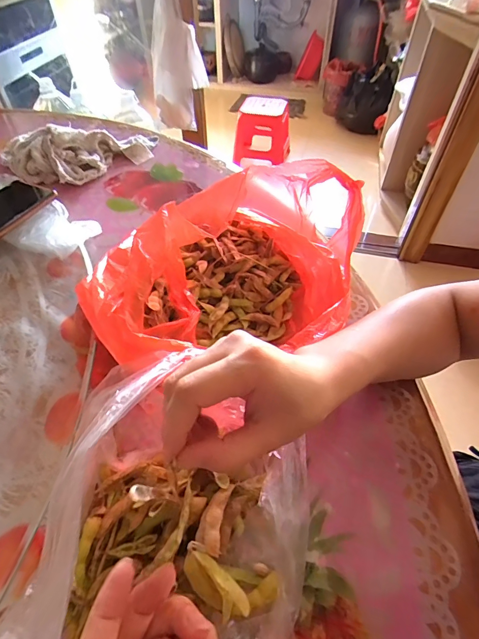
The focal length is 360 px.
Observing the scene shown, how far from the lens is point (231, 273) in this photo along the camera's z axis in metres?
0.40

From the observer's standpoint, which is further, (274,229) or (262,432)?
(274,229)

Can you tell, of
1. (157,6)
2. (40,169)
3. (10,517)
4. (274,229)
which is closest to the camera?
(10,517)

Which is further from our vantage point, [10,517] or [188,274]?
[188,274]

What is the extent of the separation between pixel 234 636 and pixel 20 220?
18.17 inches

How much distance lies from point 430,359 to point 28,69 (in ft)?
6.12

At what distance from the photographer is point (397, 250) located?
5.134ft

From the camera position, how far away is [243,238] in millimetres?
429

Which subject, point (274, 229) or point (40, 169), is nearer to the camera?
point (274, 229)

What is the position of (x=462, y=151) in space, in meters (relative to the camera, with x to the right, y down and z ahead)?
(0.802, -0.601, 1.292)

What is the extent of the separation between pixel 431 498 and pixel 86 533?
0.825ft

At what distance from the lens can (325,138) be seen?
209.8 centimetres

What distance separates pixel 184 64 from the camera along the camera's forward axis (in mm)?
1163

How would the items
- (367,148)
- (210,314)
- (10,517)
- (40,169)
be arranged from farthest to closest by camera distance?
(367,148), (40,169), (210,314), (10,517)

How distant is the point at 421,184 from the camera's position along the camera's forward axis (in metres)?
1.35

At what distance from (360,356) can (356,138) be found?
246.2cm

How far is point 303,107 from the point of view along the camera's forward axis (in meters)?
2.55

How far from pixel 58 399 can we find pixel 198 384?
0.20 metres

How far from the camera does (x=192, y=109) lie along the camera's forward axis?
1.21 meters

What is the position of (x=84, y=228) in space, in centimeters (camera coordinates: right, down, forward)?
(-20.4, -12.0, 47.5)

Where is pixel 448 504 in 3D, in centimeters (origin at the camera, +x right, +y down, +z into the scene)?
(16.2, 14.3, 27.9)

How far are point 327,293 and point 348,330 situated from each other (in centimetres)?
9.1

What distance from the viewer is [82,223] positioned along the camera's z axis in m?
0.48
